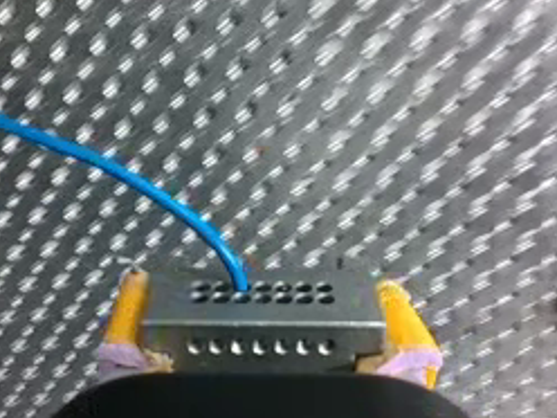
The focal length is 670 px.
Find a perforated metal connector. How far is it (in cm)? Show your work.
Location: (299, 324)
Endpoints: (147, 318), (382, 325)
Size in pixels = √((382 − 147)² + (325 − 318)²) = 235 px
Physical size ≈ 4.2 cm
Distance from the camera = focal length × physical size ÷ size in pixels = 670 × 4.2 ÷ 235 = 12.0 cm
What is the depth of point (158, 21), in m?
0.297
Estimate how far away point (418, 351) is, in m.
0.121
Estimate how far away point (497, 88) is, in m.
0.287
